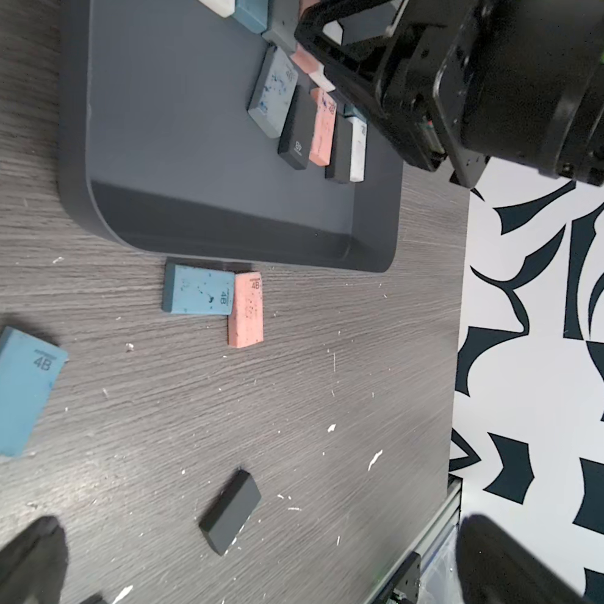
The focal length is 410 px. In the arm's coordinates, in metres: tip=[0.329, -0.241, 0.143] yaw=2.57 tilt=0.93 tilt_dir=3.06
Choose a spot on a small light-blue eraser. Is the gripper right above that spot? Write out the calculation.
Small light-blue eraser: pixel (13, 388)
Where the gripper would land: (40, 424)
Error right in the image ≈ -0.011 m
Error up in the image ≈ 0.017 m
Image right, in the arm's axes = (cos(yaw), sin(yaw)) = (cos(2.57), sin(2.57)) = (-0.841, 0.541)
Image up, in the arm's axes = (-sin(yaw), cos(yaw)) = (-0.541, -0.841)
Move = error right × image right + error up × image up = -0.011 × (-0.841, 0.541) + 0.017 × (-0.541, -0.841) = (0.000, -0.020) m
Target = tip + move = (0.329, -0.241) + (0.000, -0.020) = (0.329, -0.261) m
Length of the move = √(0.000² + (-0.020)²) = 0.02000 m
Lined up (within 0.02 m)? 0.02000 ≥ 0.02, so no
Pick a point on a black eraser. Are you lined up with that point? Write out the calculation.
Black eraser: pixel (237, 503)
Where the gripper would land: (40, 424)
Error right in the image ≈ 0.121 m
Error up in the image ≈ -0.083 m
Image right, in the arm's axes = (cos(yaw), sin(yaw)) = (cos(2.57), sin(2.57)) = (-0.841, 0.541)
Image up, in the arm's axes = (-sin(yaw), cos(yaw)) = (-0.541, -0.841)
Move = error right × image right + error up × image up = 0.121 × (-0.841, 0.541) + (-0.083) × (-0.541, -0.841) = (-0.057, 0.135) m
Target = tip + move = (0.329, -0.241) + (-0.057, 0.135) = (0.272, -0.106) m
Length of the move = √((-0.057)² + 0.135²) = 0.147 m
Lined up (within 0.02 m)? 0.147 ≥ 0.02, so no
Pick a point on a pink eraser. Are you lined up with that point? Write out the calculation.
Pink eraser: pixel (244, 325)
Where the gripper would land: (40, 424)
Error right in the image ≈ 0.125 m
Error up in the image ≈ 0.028 m
Image right, in the arm's axes = (cos(yaw), sin(yaw)) = (cos(2.57), sin(2.57)) = (-0.841, 0.541)
Image up, in the arm's axes = (-sin(yaw), cos(yaw)) = (-0.541, -0.841)
Move = error right × image right + error up × image up = 0.125 × (-0.841, 0.541) + 0.028 × (-0.541, -0.841) = (-0.120, 0.044) m
Target = tip + move = (0.329, -0.241) + (-0.120, 0.044) = (0.209, -0.197) m
Length of the move = √((-0.120)² + 0.044²) = 0.128 m
Lined up (within 0.02 m)? 0.128 ≥ 0.02, so no
